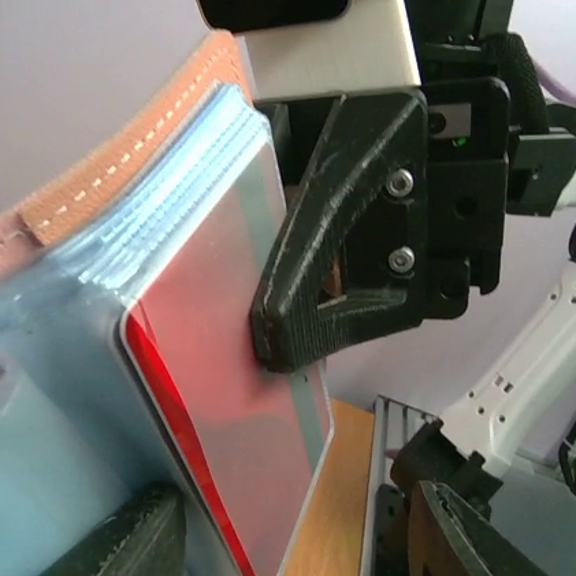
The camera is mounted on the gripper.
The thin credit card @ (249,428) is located 0.7 in from the end effector's fingertips.
